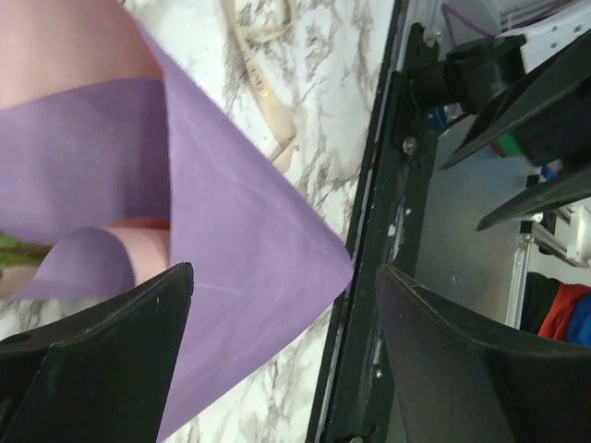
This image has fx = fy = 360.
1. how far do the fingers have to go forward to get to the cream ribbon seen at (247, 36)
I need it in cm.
About 30.1 centimetres.
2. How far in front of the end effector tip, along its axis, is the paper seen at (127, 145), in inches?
About 6.3 inches.
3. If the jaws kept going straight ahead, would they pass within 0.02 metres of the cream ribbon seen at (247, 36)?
No
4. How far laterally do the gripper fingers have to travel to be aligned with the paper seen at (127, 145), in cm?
It comes to 13.4 centimetres left.
